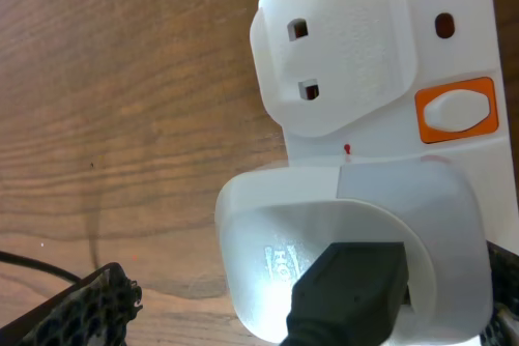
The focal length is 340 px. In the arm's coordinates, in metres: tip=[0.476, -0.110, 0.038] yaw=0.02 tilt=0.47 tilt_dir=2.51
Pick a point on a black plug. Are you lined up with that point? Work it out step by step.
Black plug: pixel (348, 290)
Where the gripper would land: (284, 281)
Gap right in the picture ≈ 0.024 m
Gap up in the picture ≈ 0.020 m (as if seen from straight overhead; perspective puts the point's pixel below the landing spot)
Picture right, in the arm's axes = (cos(yaw), sin(yaw)) = (cos(0.02), sin(0.02)) = (1.000, 0.020)
Picture up, in the arm's axes = (-sin(yaw), cos(yaw)) = (-0.020, 1.000)
Move = gap right · picture right + gap up · picture up = 0.024 · (1.000, 0.020) + 0.020 · (-0.020, 1.000) = (0.024, 0.020) m
Goal = tip + move = (0.476, -0.110) + (0.024, 0.020) = (0.500, -0.090) m
Distance to move = √(0.024² + 0.020²) = 0.031 m
Lined up (within 0.02 m)? 0.031 ≥ 0.02, so no
